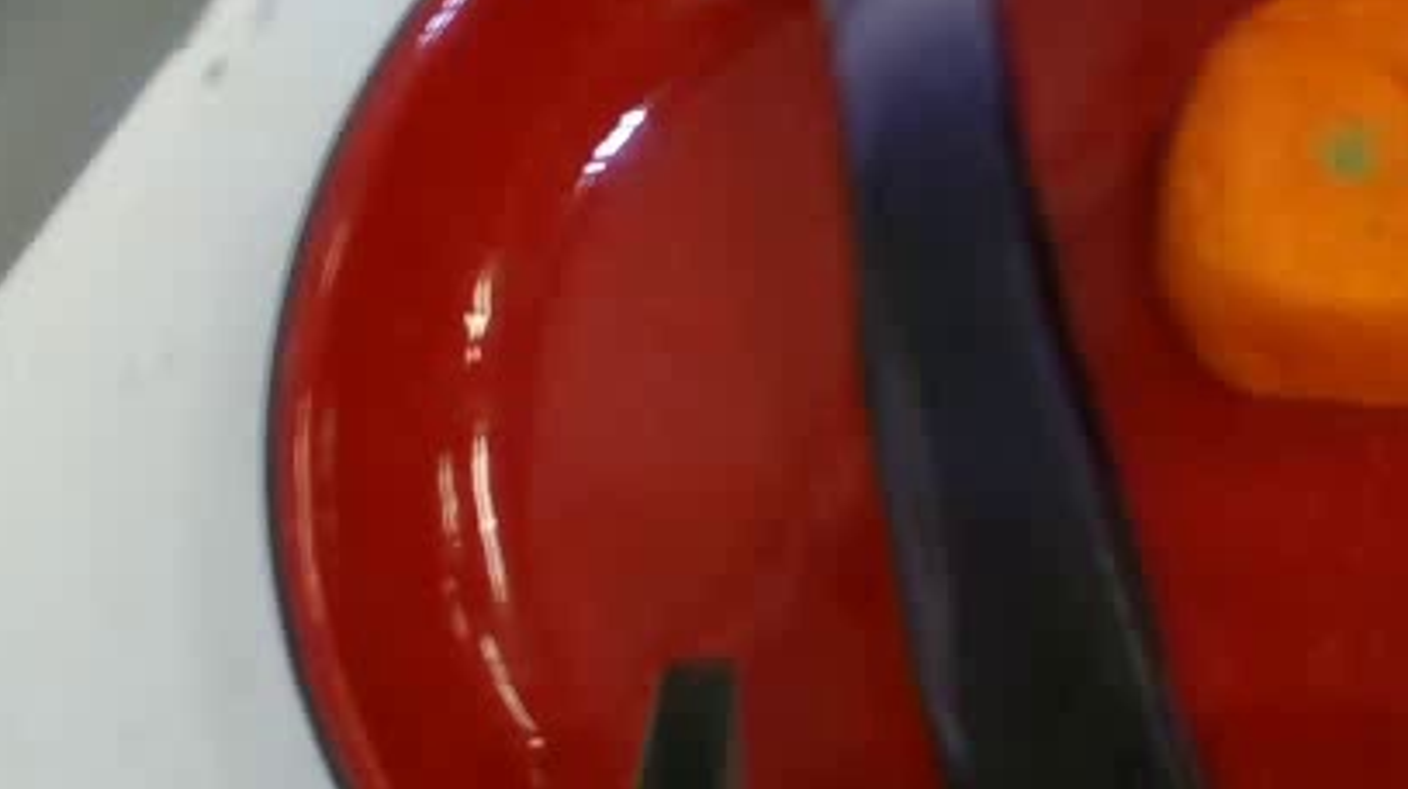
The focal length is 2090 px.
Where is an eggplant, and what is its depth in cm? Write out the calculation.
Position in the image: (991, 531)
Endpoints: (866, 400), (1070, 347)
Apparent size = √((1070 - 866)² + (400 - 347)²) = 211 px
Physical size ≈ 3.2 cm
Depth = focal length × physical size / apparent size = 2090 × 3.2 / 211 = 31.7 cm
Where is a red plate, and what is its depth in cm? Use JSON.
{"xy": [503, 427], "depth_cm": 37.4}
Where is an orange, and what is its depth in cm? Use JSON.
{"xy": [1350, 192], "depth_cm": 30.9}
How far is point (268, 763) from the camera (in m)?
0.374
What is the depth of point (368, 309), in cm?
35.4
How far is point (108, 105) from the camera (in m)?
0.476
